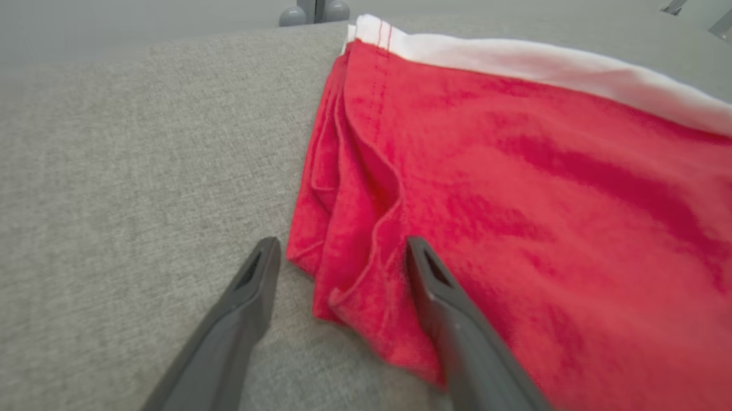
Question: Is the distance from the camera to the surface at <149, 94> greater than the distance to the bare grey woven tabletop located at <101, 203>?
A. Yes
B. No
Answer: A

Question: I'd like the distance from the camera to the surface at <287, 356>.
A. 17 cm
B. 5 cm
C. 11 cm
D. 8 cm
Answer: D

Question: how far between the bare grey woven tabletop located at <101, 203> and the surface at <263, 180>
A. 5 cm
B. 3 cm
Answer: A

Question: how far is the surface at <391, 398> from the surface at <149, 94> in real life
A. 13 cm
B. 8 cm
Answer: A

